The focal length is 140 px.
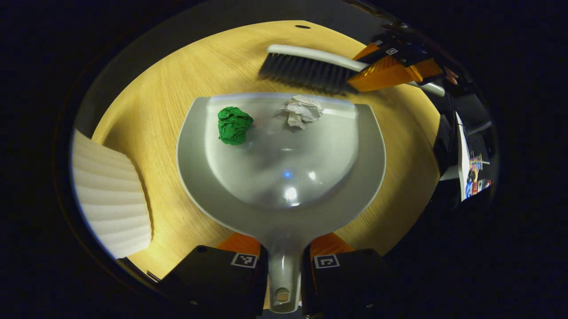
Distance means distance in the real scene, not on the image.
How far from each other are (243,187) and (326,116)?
0.134 meters

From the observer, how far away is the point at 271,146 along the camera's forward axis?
0.503ft

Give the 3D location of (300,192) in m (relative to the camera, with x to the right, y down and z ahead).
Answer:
(0.018, 0.036, 0.146)

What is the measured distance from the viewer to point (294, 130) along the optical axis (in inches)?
6.13

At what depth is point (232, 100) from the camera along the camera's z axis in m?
0.153

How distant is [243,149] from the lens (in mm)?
152

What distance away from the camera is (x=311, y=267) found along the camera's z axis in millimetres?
62

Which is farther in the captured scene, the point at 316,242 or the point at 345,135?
the point at 345,135

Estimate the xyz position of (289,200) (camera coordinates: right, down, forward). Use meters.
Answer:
(0.007, 0.046, 0.144)

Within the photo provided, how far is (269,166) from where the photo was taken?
151 millimetres

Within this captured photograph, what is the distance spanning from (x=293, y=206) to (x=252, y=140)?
93mm

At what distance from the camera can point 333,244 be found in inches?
3.22

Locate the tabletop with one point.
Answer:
(177,79)

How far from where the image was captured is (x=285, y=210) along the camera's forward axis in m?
0.138

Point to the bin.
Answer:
(111, 200)

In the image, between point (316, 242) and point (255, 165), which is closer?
point (316, 242)

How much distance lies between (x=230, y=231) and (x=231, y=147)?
12.0cm
